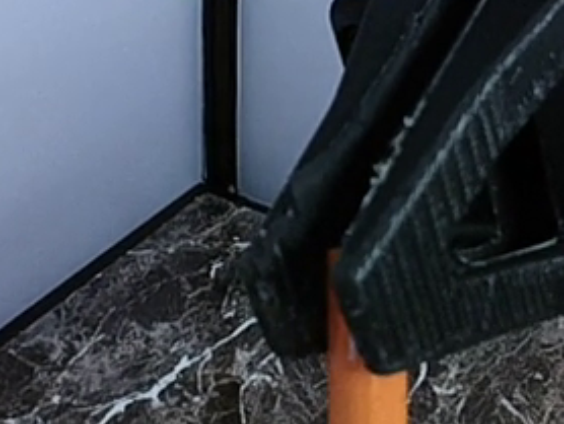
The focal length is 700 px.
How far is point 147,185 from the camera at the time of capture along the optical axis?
2.545ft

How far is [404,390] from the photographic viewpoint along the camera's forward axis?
0.087 meters

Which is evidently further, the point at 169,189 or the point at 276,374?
the point at 169,189

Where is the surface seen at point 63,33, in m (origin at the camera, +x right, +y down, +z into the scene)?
(-0.201, -0.157, 0.599)

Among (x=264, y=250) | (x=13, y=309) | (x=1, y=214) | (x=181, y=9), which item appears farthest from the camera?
(x=181, y=9)

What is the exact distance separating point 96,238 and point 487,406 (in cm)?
42.5

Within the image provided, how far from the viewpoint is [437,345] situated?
0.278 feet

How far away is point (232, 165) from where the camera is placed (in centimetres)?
88.0

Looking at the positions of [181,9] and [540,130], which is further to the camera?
[181,9]

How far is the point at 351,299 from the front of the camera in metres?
0.077

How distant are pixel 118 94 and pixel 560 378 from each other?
0.503m

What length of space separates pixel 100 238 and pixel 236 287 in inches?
6.49

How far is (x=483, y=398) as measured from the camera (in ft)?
1.810

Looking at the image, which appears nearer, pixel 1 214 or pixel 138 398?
pixel 138 398

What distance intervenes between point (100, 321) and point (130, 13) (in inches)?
11.84

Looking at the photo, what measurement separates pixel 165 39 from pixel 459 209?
68.4 cm

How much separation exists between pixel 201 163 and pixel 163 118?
0.109 meters

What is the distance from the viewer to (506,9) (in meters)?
0.098

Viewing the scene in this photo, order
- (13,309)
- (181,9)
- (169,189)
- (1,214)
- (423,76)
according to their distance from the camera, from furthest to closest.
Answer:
(169,189) → (181,9) → (13,309) → (1,214) → (423,76)

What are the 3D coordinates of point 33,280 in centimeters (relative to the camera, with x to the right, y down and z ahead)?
(-24.4, 7.2, 65.7)

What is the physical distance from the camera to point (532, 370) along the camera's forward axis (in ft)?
1.897

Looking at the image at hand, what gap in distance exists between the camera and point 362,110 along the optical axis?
0.102m

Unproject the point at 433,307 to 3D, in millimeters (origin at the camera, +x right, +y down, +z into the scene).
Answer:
(18, 12, 84)
